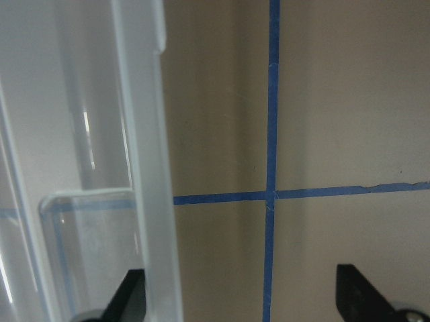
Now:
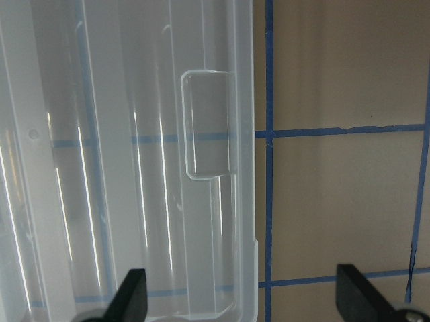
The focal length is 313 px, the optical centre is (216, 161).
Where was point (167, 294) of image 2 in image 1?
out of view
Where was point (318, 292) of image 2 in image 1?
out of view
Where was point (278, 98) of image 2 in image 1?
[283, 151]
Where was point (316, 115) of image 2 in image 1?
[332, 170]
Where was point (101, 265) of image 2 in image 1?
out of view
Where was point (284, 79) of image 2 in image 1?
[292, 126]
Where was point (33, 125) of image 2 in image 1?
out of view
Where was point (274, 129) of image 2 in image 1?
[276, 189]
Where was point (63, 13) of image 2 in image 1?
out of view
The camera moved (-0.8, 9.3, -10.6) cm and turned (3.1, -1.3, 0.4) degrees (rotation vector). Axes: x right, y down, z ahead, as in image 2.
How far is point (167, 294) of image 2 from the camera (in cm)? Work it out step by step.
Match in image 1: out of view, so can't triangulate
Depth by eye: about 48.3 cm
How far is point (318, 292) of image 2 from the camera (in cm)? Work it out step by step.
Match in image 1: out of view, so can't triangulate
Depth by eye: about 50.6 cm
